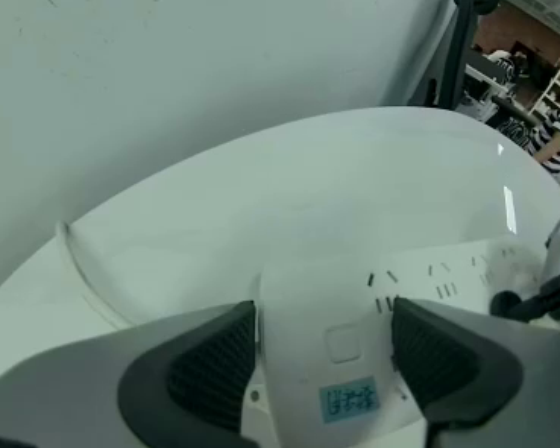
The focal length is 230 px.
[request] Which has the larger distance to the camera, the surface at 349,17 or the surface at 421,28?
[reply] surface at 421,28
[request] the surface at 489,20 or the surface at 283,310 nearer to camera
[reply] surface at 283,310
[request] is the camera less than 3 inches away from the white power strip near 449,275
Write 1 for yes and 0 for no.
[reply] 0
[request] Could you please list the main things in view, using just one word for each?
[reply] Gripper, strip, table, cable, wall
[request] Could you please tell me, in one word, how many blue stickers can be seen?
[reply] One
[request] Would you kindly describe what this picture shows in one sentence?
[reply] A robot gripper with dark ridged pads is positioned around a white power strip lying on a white table with a rounded edge, with a cluttered area in the background.
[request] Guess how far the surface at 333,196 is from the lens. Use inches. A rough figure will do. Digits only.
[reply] 8
